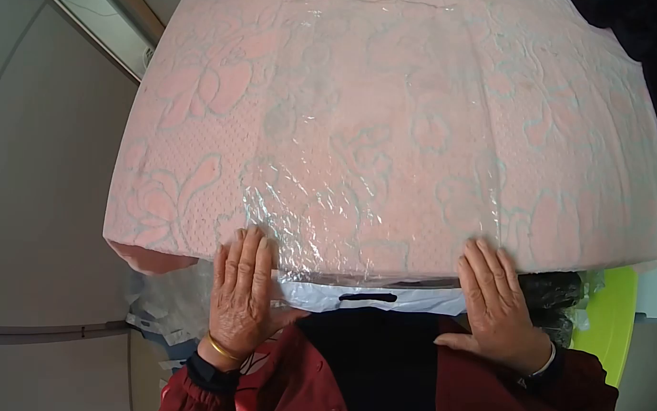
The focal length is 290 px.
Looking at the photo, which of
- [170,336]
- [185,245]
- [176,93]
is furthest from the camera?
[170,336]

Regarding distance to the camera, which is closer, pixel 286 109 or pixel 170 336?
pixel 286 109

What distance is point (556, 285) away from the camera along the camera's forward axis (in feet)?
1.99

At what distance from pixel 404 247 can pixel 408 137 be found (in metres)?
0.13

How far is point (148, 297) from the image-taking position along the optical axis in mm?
970

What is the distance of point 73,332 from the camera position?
0.69 m

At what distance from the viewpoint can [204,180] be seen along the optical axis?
35.8cm

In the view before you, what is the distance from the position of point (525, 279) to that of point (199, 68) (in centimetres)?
88.7

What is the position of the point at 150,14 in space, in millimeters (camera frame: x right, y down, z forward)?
(-614, -667, 716)

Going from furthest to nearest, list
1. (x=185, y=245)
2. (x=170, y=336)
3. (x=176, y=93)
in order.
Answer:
1. (x=170, y=336)
2. (x=176, y=93)
3. (x=185, y=245)

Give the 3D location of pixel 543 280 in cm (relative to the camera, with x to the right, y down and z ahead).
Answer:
(59.3, 20.9, 62.4)

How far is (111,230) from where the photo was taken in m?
0.35

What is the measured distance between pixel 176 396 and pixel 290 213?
0.29 meters

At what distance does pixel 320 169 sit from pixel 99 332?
1.16m

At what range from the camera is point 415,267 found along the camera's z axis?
312mm

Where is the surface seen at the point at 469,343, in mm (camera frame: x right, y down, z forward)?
(171, 164, 294)

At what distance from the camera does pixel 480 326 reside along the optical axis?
0.28 meters

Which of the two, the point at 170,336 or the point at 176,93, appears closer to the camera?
the point at 176,93

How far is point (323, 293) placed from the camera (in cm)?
32.6

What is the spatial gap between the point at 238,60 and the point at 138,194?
25.4 centimetres

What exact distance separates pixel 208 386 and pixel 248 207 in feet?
0.76

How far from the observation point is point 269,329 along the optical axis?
33.8cm
